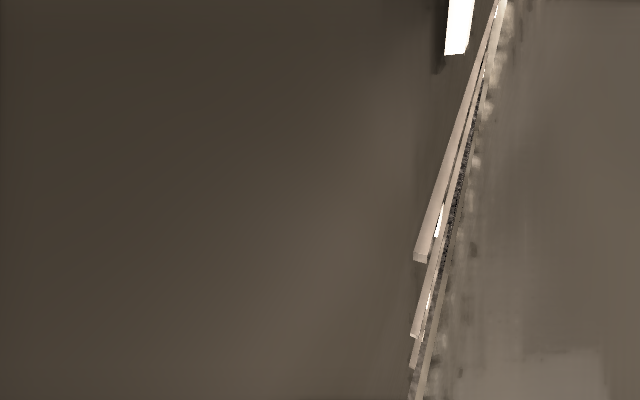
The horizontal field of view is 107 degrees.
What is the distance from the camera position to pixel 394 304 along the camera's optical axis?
0.45 meters

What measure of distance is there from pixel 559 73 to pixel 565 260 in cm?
10.5

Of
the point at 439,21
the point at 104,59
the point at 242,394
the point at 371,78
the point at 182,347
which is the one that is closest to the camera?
the point at 104,59

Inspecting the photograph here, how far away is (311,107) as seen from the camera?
11.7 cm

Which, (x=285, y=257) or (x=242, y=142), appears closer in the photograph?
(x=242, y=142)

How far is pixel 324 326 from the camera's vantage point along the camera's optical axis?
18.1cm

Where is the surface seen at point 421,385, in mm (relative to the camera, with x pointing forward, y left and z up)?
(1860, -788, -1440)

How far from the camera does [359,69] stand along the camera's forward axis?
15.2 centimetres

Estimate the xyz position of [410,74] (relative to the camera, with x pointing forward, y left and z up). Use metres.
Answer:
(0.254, -0.096, 0.133)

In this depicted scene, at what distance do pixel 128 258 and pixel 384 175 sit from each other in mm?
217

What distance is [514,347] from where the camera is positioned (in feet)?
0.33

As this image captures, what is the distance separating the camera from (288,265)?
0.410 ft

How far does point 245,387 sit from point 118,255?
93 millimetres

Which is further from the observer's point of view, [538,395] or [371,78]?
[371,78]

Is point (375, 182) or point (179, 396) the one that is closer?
point (179, 396)

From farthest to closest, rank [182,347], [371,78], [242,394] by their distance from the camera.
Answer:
[371,78], [242,394], [182,347]

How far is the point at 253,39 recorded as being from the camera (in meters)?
0.08

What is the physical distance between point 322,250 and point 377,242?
0.13 metres

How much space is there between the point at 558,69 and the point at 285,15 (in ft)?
0.46

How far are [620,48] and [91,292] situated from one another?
153mm

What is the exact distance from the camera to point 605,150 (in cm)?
6.4

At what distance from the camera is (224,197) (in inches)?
3.29

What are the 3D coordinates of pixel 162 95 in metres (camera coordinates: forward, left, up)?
(0.062, 0.040, 0.027)
